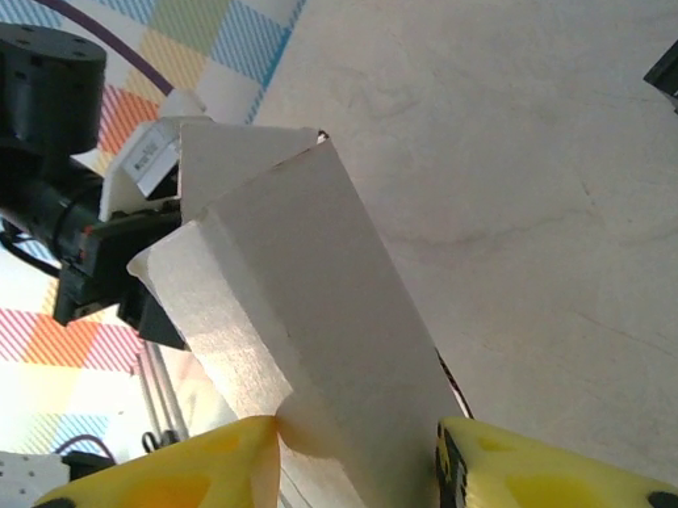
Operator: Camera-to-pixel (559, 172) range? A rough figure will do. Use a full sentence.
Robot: Pixel (559, 172) is at a depth of 322 millimetres.
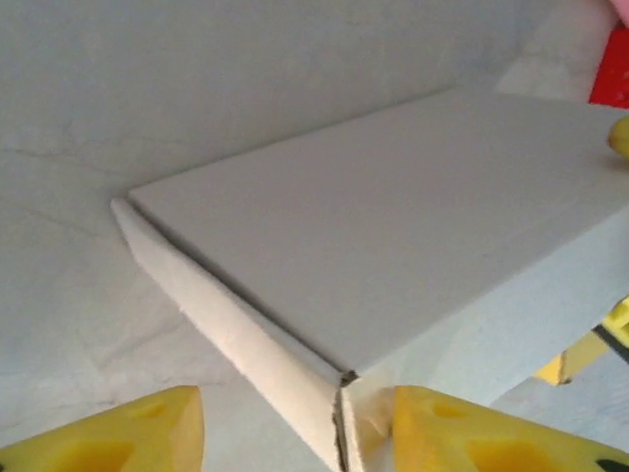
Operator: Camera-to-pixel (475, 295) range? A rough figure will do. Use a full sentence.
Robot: Pixel (475, 295) is at a depth of 105 millimetres.
